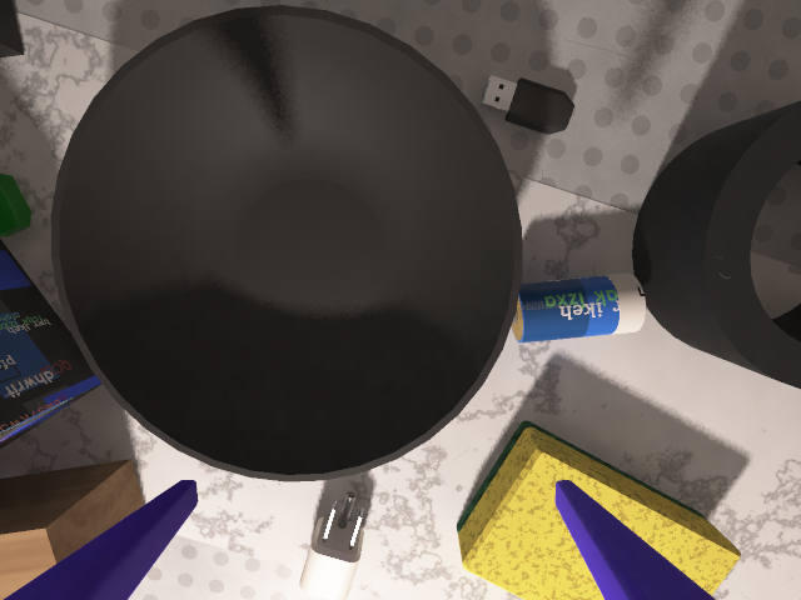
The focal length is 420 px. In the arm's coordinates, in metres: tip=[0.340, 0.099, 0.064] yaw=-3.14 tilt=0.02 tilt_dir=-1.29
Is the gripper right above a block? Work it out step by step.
Block: at (59, 515)
Spot straight below the gripper: (385, 415)
Error right in the image ≈ -0.132 m
Error up in the image ≈ -0.036 m
Image right, in the arm's axes = (cos(yaw), sin(yaw)) = (cos(-3.14), sin(-3.14)) = (-1.000, -0.002)
Image up, in the arm's axes = (-sin(yaw), cos(yaw)) = (0.002, -1.000)
Move = error right × image right + error up × image up = -0.132 × (-1.000, -0.002) + (-0.036) × (0.002, -1.000) = (0.132, 0.036) m
Target = tip + move = (0.340, 0.099) + (0.132, 0.036) = (0.472, 0.135) m
Distance to move = √(0.132² + 0.036²) = 0.137 m
Lined up (within 0.02 m)? 0.137 ≥ 0.02, so no
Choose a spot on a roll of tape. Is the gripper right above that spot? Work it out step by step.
Roll of tape: at (714, 244)
Spot straight below the gripper: (385, 415)
Error right in the image ≈ 0.116 m
Error up in the image ≈ 0.071 m
Image right, in the arm's axes = (cos(yaw), sin(yaw)) = (cos(-3.14), sin(-3.14)) = (-1.000, -0.002)
Image up, in the arm's axes = (-sin(yaw), cos(yaw)) = (0.002, -1.000)
Move = error right × image right + error up × image up = 0.116 × (-1.000, -0.002) + 0.071 × (0.002, -1.000) = (-0.116, -0.071) m
Target = tip + move = (0.340, 0.099) + (-0.116, -0.071) = (0.224, 0.028) m
Distance to move = √((-0.116)² + (-0.071)²) = 0.136 m
Lined up (within 0.02 m)? 0.136 ≥ 0.02, so no
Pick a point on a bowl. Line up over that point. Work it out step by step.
Bowl: at (287, 243)
Spot straight below the gripper: (385, 415)
Error right in the image ≈ -0.045 m
Error up in the image ≈ 0.072 m
Image right, in the arm's axes = (cos(yaw), sin(yaw)) = (cos(-3.14), sin(-3.14)) = (-1.000, -0.002)
Image up, in the arm's axes = (-sin(yaw), cos(yaw)) = (0.002, -1.000)
Move = error right × image right + error up × image up = -0.045 × (-1.000, -0.002) + 0.072 × (0.002, -1.000) = (0.045, -0.072) m
Target = tip + move = (0.340, 0.099) + (0.045, -0.072) = (0.385, 0.027) m
Distance to move = √(0.045² + (-0.072)²) = 0.085 m
Lined up already (within 0.02 m)? 0.085 ≥ 0.02, so no
